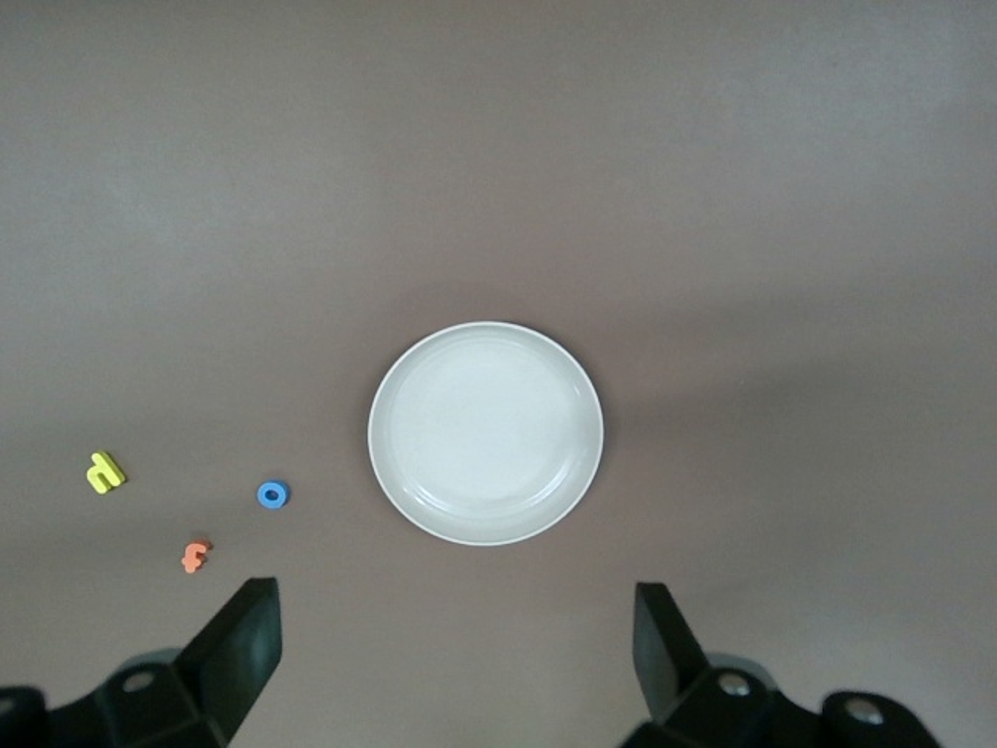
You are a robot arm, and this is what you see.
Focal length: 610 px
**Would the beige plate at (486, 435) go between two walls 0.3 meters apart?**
Yes.

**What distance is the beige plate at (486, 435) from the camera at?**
~53 centimeters.

